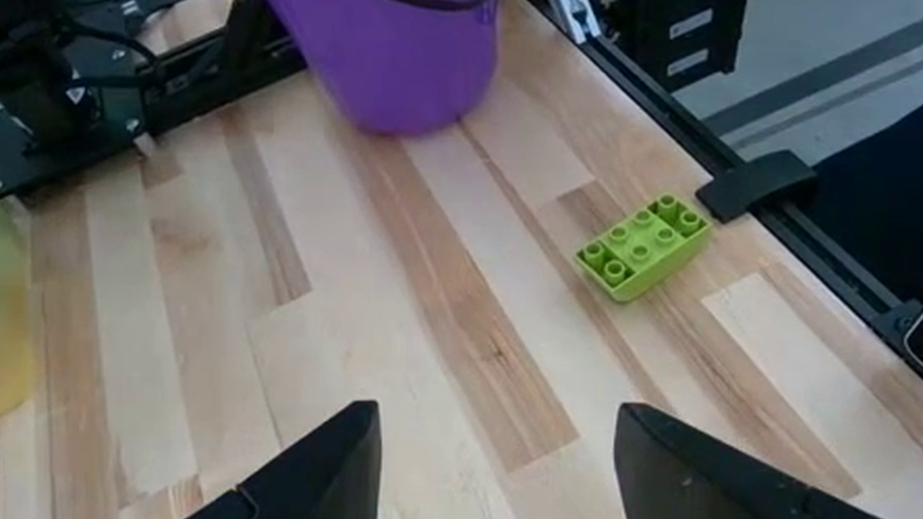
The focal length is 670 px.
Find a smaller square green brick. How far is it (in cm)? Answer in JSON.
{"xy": [635, 254], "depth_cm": 33.6}
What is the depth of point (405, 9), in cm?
35.2
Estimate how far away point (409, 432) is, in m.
0.329
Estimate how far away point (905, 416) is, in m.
0.283
